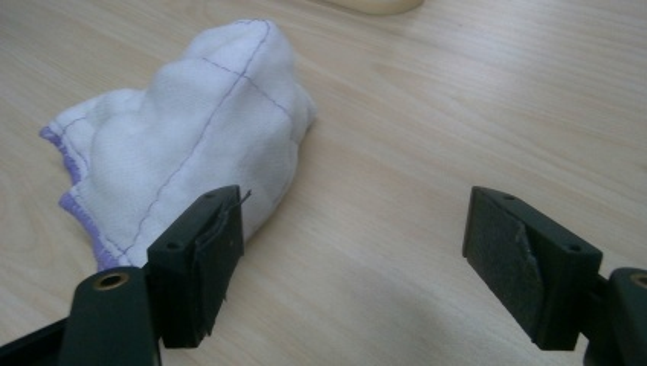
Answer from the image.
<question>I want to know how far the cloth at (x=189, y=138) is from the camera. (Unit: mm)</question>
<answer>131 millimeters</answer>
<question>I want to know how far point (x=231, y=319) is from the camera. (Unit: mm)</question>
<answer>134 millimeters</answer>
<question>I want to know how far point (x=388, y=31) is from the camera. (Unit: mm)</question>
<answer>227 millimeters</answer>
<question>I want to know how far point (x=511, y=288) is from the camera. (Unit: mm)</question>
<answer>78 millimeters</answer>
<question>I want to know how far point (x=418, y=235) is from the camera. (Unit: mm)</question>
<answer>147 millimeters</answer>
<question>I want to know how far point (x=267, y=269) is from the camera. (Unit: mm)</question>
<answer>144 millimeters</answer>
